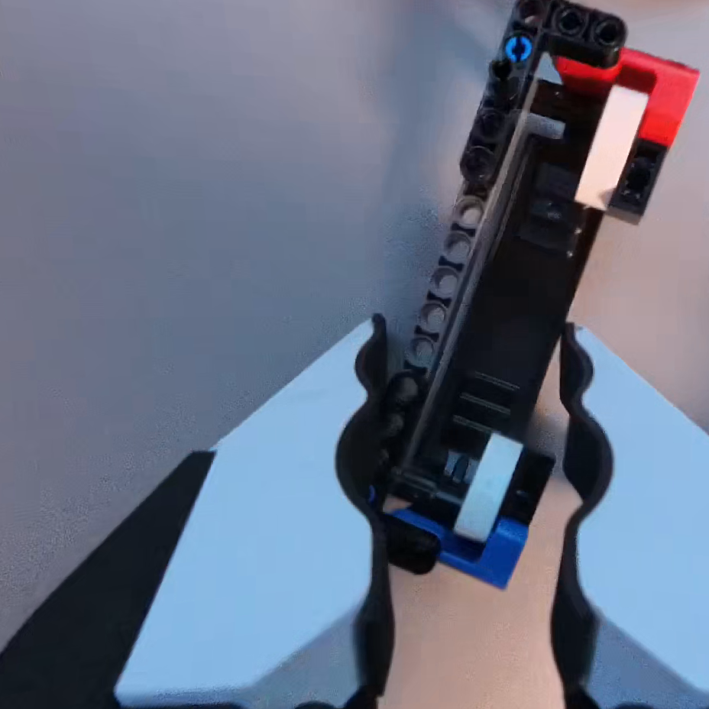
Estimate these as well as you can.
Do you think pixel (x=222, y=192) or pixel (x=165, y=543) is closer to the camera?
pixel (x=165, y=543)
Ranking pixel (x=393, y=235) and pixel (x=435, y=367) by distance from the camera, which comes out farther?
pixel (x=393, y=235)
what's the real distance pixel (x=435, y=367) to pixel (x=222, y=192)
69 mm
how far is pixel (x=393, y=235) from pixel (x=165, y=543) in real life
97 mm
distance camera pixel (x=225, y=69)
161 mm
